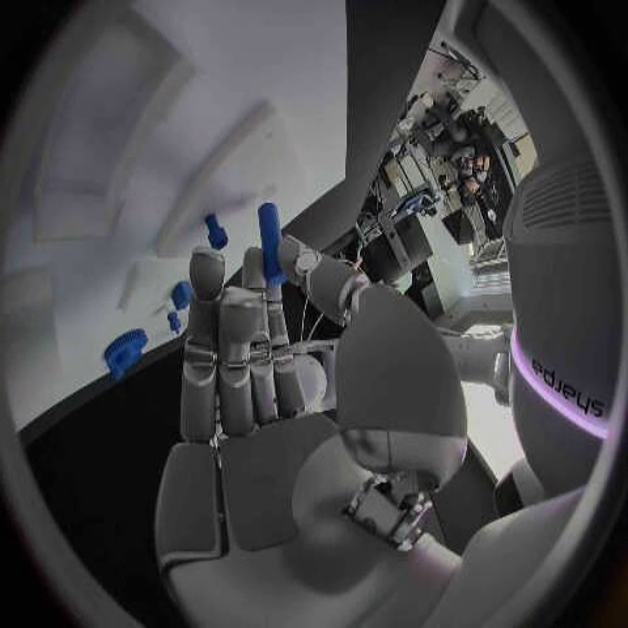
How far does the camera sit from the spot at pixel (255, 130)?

In this image, the depth of the spot at pixel (255, 130) is roughly 0.076m.

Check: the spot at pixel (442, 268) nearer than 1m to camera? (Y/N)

N

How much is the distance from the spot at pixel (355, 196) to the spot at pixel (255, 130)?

The estimated distance from the spot at pixel (255, 130) to the spot at pixel (355, 196) is 0.282m.

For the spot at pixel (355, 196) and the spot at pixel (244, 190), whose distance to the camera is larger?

Of the spot at pixel (355, 196) and the spot at pixel (244, 190), the more remote from the camera is the spot at pixel (355, 196).

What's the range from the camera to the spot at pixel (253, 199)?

The depth of the spot at pixel (253, 199) is 0.131m.

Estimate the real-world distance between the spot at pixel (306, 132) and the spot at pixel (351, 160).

Between the spot at pixel (306, 132) and the spot at pixel (351, 160), the distance is 0.098m.

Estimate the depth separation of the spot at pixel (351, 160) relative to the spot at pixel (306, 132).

Measured from the camera, the spot at pixel (351, 160) sits behind the spot at pixel (306, 132) by 0.073m.

